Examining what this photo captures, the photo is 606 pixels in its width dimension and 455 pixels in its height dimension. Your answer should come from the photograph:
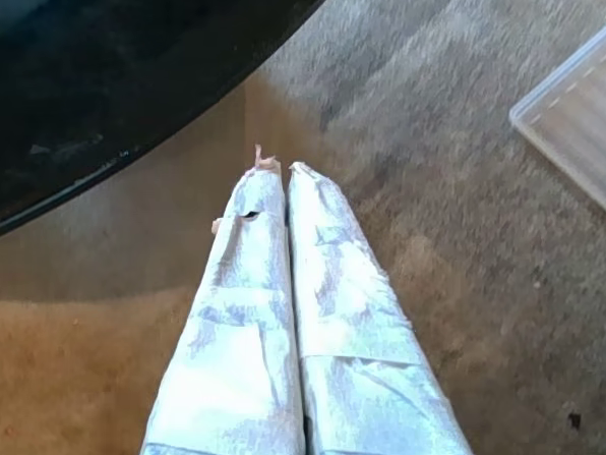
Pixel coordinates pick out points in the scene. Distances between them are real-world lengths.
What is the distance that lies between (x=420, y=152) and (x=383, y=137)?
46mm

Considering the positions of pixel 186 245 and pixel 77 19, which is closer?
pixel 77 19

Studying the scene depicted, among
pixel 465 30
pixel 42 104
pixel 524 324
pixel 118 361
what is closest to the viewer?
pixel 42 104

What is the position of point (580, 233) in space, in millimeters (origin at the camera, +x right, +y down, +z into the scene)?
(310, 7, 791)

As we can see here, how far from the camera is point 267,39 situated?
0.32m

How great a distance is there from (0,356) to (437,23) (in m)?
0.66

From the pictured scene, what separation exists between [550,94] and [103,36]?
66.9 centimetres

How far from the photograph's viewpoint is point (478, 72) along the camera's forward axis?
848 millimetres

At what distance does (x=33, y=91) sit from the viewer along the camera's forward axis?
0.970 feet

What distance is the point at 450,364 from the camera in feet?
2.37

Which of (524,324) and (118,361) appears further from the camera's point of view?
(524,324)

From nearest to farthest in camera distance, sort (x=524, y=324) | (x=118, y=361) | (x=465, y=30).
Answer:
(x=118, y=361), (x=524, y=324), (x=465, y=30)

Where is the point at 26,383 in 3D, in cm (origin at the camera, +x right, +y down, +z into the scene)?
(-29.3, 16.5, 66.6)

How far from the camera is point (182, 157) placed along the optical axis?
0.77m

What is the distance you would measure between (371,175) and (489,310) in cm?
19.8

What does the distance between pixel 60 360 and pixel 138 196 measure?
20.3cm

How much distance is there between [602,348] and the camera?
749mm

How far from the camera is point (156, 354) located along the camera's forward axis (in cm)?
69.1

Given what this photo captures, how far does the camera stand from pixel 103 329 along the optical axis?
69.3 centimetres

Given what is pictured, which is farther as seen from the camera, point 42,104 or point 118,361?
point 118,361

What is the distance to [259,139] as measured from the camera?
0.79m

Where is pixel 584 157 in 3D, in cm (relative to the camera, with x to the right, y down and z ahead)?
(32.7, -8.3, 82.0)

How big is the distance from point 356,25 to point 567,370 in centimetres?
47.4
